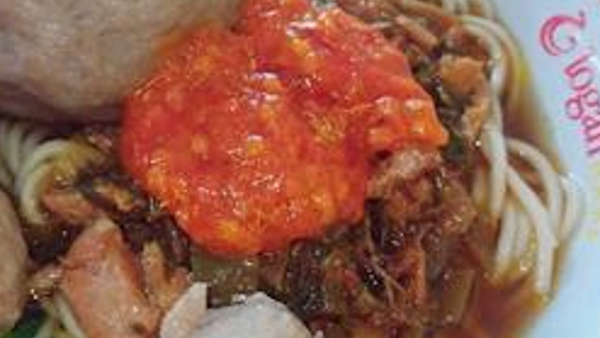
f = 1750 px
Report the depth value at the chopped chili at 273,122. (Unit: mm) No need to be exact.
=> 369 millimeters, roughly.
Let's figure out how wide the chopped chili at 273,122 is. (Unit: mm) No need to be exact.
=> Looks like 63 millimeters.
